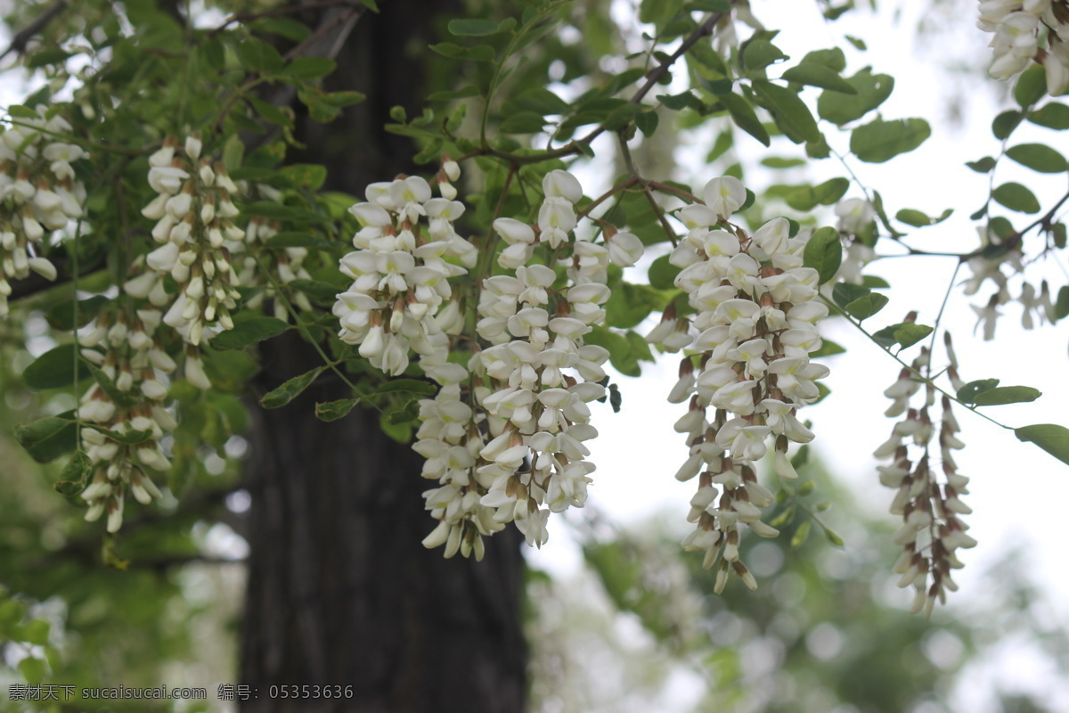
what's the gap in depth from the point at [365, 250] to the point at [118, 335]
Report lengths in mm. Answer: 82 mm
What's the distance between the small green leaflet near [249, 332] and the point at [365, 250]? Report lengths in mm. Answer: 75 mm
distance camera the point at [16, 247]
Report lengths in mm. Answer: 457 mm
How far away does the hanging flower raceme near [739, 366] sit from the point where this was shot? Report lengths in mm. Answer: 392 mm
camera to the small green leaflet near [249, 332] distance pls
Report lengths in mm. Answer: 444 mm
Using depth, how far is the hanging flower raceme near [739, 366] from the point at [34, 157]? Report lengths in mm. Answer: 312 mm
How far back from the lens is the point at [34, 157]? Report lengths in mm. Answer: 482 mm
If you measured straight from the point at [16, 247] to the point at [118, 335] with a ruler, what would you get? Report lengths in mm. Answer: 54 mm
